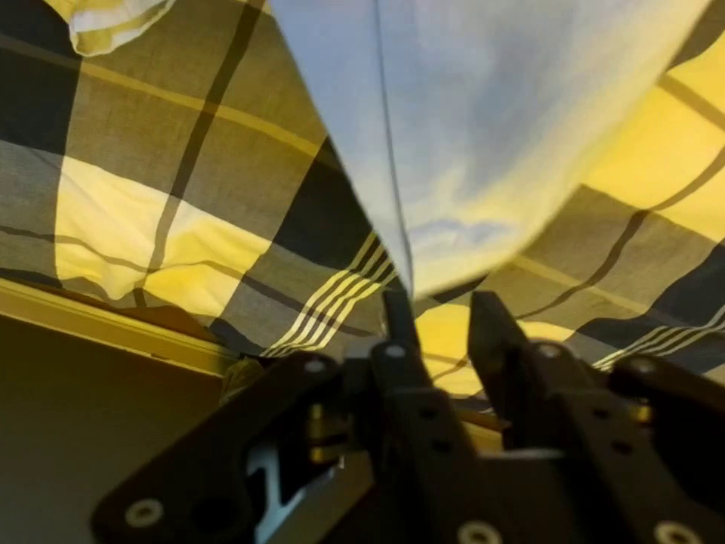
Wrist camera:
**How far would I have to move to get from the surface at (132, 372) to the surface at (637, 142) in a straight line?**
Approx. 57.3 inches.

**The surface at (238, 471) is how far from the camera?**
Approx. 3.5 inches.

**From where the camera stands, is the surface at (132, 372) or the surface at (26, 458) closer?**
The surface at (26, 458).

